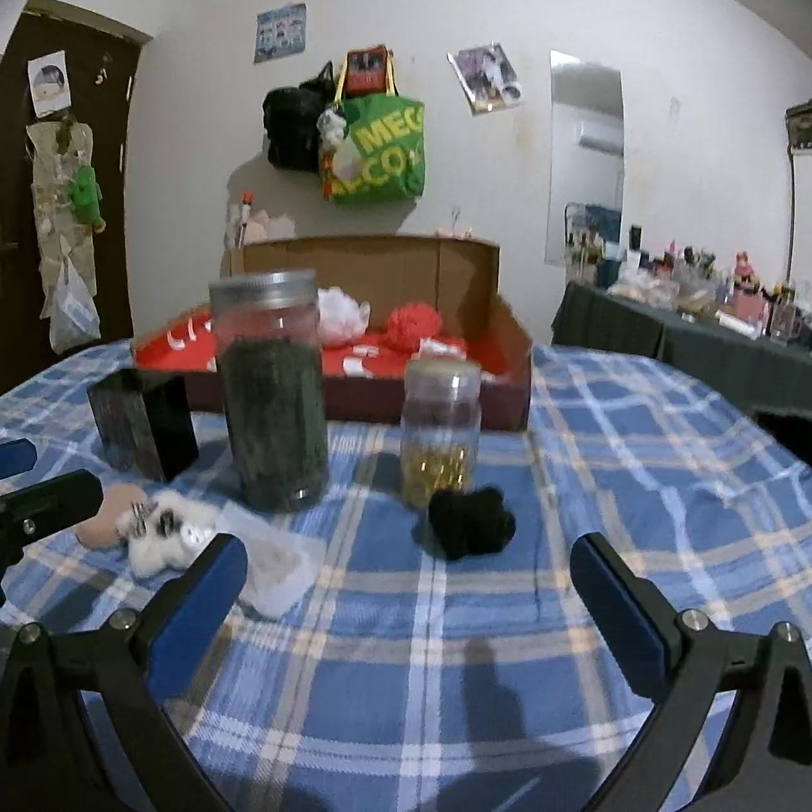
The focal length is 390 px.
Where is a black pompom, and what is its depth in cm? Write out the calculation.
Position in the image: (470, 521)
Opposite edges: (429, 528), (512, 513)
Apparent span = √((512 - 429)² + (528 - 513)²) = 84 px
Physical span ≈ 4.1 cm
Distance = focal length · physical span / apparent span = 390 · 4.1 / 84 = 19.0 cm
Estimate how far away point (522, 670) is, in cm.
12.7
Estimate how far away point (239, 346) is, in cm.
16.8
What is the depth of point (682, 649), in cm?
5.5
